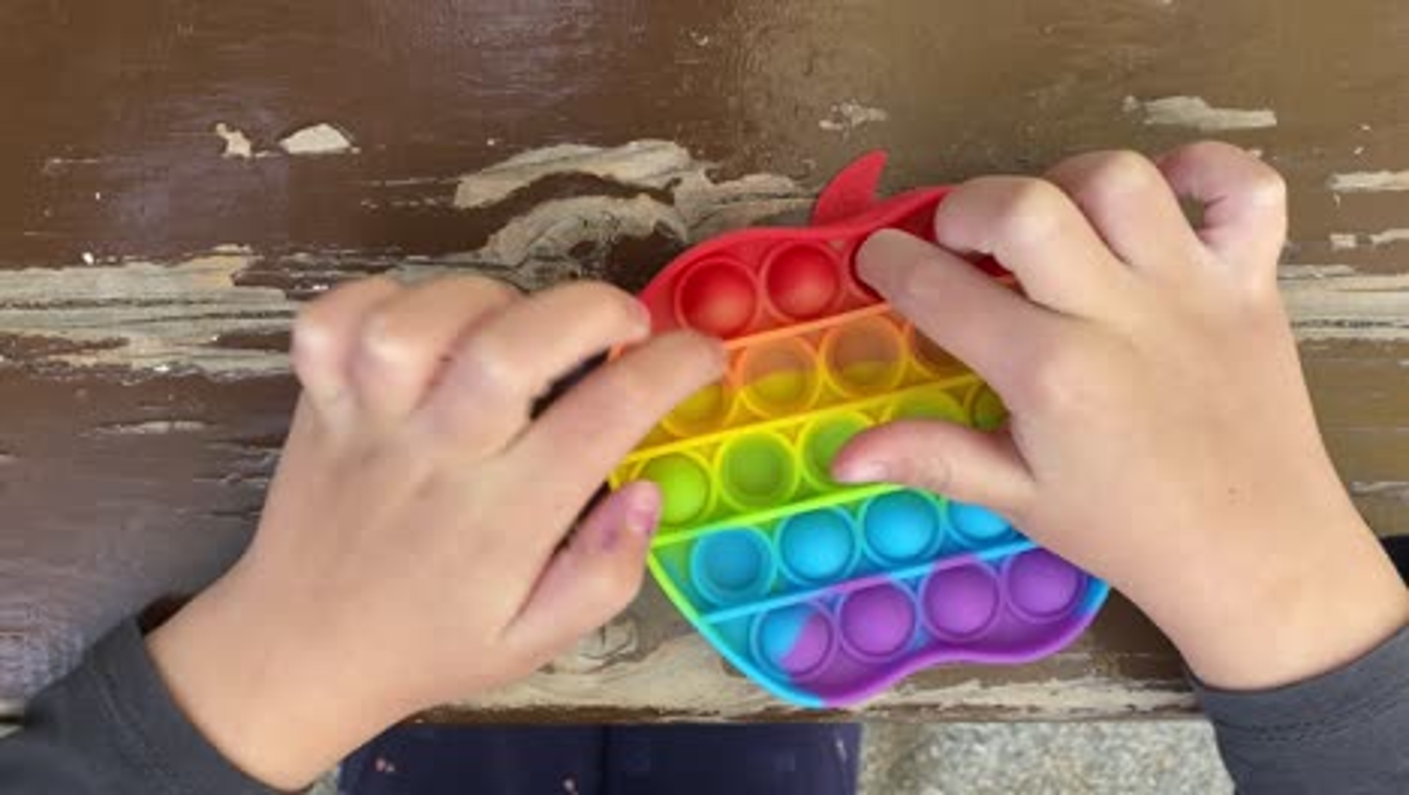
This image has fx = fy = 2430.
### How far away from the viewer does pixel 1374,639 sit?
Approx. 59.5 centimeters.

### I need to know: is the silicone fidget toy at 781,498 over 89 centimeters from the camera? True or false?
False.

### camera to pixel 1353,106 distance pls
Approx. 60.7 centimeters.

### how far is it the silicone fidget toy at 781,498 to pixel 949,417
Approx. 4.6 centimeters.

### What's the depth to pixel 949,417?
Approx. 59.4 centimeters.

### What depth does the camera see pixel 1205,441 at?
Approx. 57.9 centimeters.

